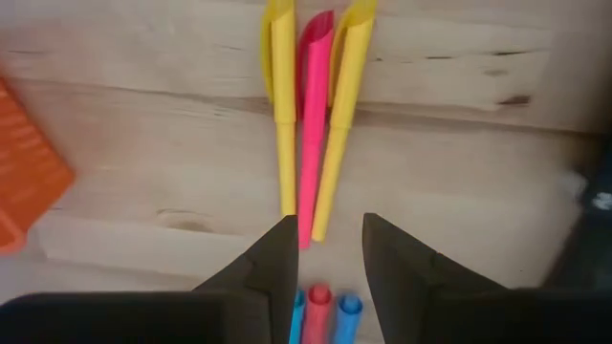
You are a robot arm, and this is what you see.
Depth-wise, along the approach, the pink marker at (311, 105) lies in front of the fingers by 66mm.
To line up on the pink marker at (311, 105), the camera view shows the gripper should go up.
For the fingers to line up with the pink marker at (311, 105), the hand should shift 8mm left.
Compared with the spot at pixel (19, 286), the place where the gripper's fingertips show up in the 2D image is higher.
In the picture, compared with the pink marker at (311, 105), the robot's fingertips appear lower.
